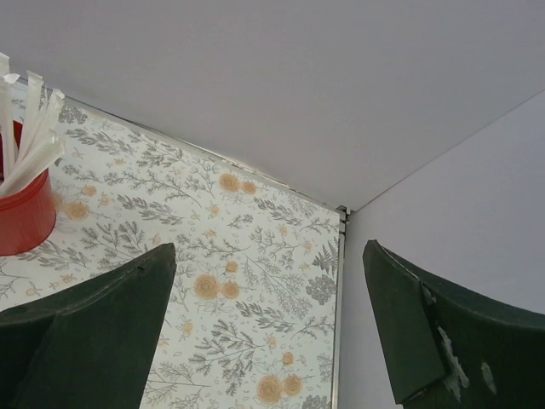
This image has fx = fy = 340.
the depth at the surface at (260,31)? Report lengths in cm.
roughly 44.4 cm
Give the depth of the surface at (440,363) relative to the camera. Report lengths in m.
roughly 0.082 m
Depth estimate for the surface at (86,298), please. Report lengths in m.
roughly 0.085 m
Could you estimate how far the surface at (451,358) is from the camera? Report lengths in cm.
roughly 7.7 cm
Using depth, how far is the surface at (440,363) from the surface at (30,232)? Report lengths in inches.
roughly 18.4 in
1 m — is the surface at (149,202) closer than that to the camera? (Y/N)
Y
